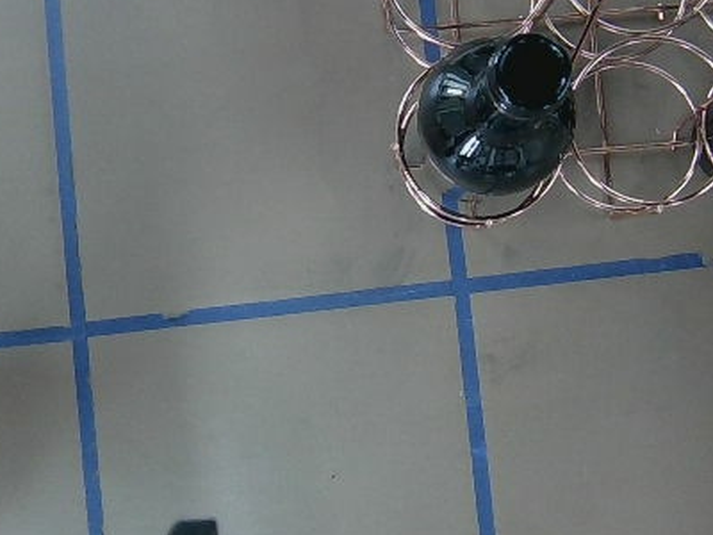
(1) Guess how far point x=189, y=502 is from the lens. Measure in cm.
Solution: ~53.7 cm
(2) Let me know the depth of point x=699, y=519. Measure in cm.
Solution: ~51.4 cm
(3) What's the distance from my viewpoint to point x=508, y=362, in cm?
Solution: ~52.2 cm
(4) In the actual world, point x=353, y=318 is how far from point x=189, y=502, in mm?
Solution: ~155 mm
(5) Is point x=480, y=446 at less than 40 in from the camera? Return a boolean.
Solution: true
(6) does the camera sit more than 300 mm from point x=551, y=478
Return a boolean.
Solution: true
